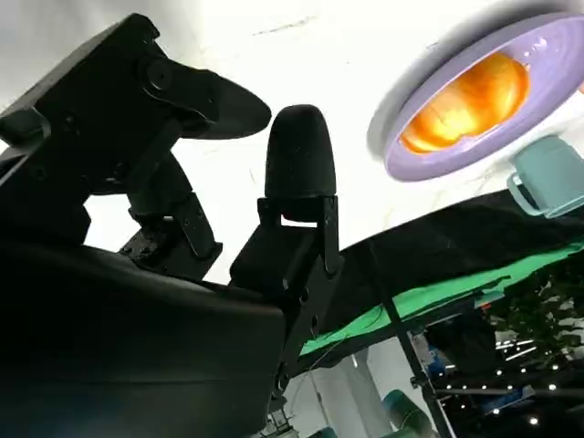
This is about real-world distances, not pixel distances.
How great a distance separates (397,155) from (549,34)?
146 mm

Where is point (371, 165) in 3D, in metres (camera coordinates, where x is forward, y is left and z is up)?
(0.382, -0.085, 0.061)

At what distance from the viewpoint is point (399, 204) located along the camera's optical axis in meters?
0.518

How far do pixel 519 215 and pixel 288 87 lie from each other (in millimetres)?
891

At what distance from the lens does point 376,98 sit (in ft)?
0.930

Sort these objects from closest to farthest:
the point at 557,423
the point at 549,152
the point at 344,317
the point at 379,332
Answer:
the point at 549,152, the point at 344,317, the point at 379,332, the point at 557,423

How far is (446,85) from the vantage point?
0.251 metres

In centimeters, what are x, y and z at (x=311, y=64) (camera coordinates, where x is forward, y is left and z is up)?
(23.0, -1.3, 10.2)

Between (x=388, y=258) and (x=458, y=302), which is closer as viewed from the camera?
(x=388, y=258)

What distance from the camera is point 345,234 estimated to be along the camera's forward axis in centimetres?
55.4

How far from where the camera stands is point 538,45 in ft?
0.935

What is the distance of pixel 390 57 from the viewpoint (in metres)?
0.248

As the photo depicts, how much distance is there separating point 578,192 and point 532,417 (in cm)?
611.8

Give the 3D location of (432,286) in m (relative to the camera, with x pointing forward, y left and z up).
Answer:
(0.849, -0.335, -0.152)

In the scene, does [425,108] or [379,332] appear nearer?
[425,108]

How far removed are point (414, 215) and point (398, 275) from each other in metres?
0.302

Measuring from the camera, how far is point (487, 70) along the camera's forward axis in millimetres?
258

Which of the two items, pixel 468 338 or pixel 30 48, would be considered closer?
pixel 30 48

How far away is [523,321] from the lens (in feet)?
12.393

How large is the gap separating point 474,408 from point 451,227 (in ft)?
19.562

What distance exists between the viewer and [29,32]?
0.159 metres

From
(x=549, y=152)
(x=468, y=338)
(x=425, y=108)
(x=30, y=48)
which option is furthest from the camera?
(x=468, y=338)

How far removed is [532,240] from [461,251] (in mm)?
184
